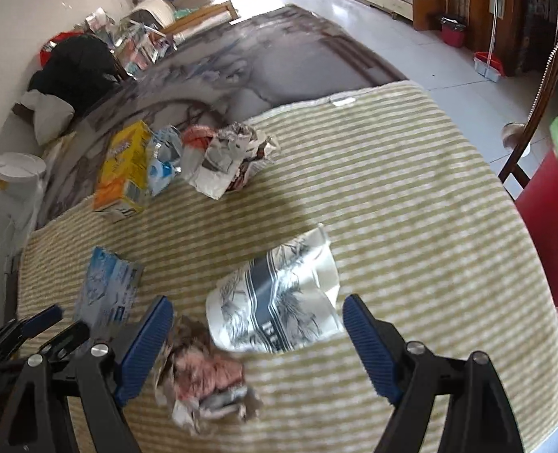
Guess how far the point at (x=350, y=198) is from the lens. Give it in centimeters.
20.3 cm
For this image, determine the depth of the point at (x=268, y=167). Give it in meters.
0.238 m
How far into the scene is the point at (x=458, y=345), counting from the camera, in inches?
5.2 in
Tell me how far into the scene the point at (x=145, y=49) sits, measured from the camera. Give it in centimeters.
103.5 cm
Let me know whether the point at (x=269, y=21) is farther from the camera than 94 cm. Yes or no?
no
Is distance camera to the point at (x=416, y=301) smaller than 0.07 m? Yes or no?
no
